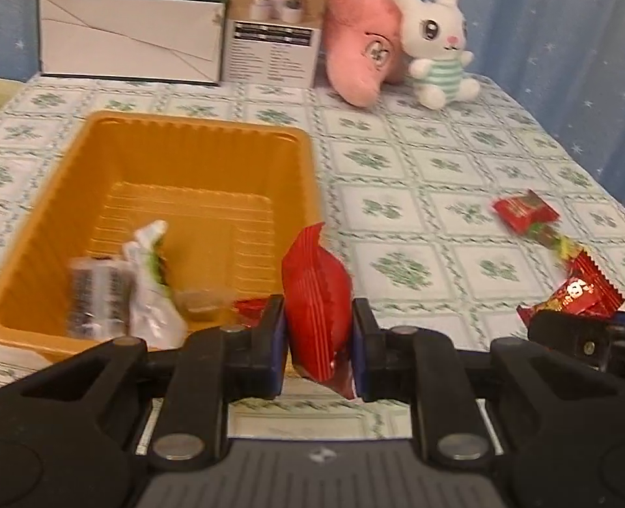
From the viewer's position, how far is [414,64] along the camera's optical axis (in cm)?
66.1

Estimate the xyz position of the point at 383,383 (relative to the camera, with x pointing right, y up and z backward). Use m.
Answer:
(0.015, -0.028, -0.100)

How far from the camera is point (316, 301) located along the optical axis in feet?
0.436

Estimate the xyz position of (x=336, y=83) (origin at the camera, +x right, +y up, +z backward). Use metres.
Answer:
(0.033, 0.238, -0.654)

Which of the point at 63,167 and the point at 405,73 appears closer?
the point at 63,167

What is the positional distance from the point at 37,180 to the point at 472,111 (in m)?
0.632

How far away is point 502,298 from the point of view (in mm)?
417

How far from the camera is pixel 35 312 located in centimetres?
28.7

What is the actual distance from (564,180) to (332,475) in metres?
0.649

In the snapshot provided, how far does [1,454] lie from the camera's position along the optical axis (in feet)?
0.180

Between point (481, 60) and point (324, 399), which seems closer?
point (324, 399)

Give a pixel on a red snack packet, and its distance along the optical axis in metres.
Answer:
[318, 299], 0.133 metres

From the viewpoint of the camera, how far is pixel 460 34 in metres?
0.645

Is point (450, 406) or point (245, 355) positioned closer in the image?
point (450, 406)

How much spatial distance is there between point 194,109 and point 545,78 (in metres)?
0.764

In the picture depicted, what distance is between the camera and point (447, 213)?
504mm

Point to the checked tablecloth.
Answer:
(399, 163)

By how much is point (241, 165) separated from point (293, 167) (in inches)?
2.23

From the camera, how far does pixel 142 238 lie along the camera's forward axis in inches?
14.44
